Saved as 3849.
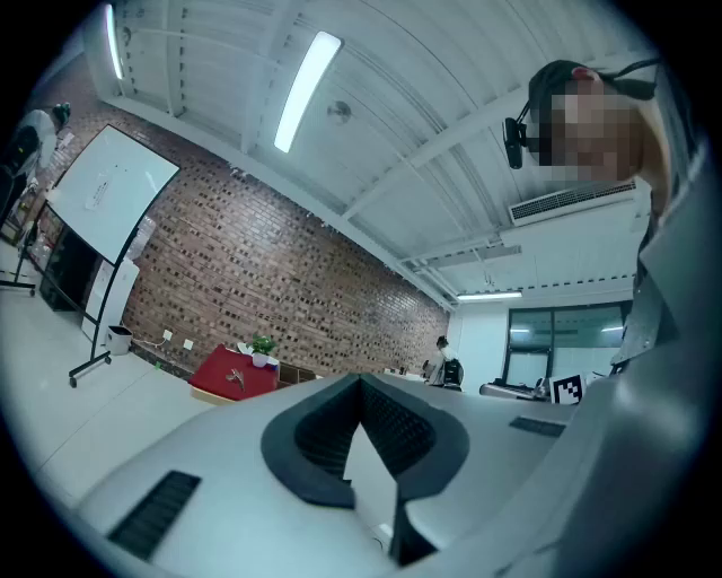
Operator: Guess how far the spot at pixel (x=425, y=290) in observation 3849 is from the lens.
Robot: about 13.8 feet
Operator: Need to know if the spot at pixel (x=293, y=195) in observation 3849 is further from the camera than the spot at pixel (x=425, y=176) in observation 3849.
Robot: yes
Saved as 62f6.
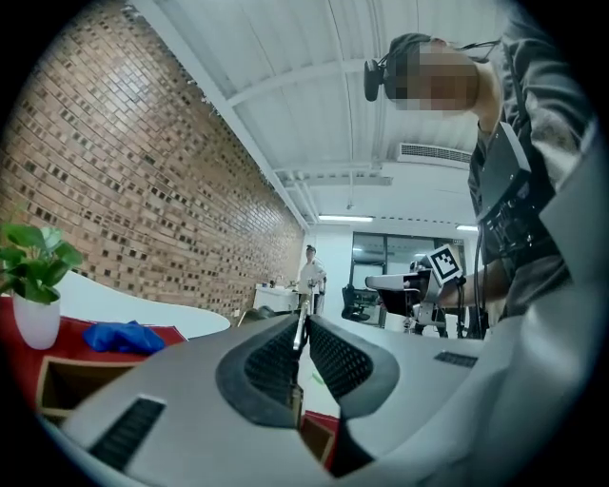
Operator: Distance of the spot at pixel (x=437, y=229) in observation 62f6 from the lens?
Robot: about 13.4 feet
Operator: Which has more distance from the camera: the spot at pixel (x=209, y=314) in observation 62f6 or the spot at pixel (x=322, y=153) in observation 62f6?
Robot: the spot at pixel (x=322, y=153) in observation 62f6
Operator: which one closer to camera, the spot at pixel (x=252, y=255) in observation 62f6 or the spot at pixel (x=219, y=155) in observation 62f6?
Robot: the spot at pixel (x=219, y=155) in observation 62f6
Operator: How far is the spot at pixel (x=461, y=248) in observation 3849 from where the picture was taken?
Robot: about 8.8 feet
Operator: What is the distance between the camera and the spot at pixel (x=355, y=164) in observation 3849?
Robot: about 7.2 feet
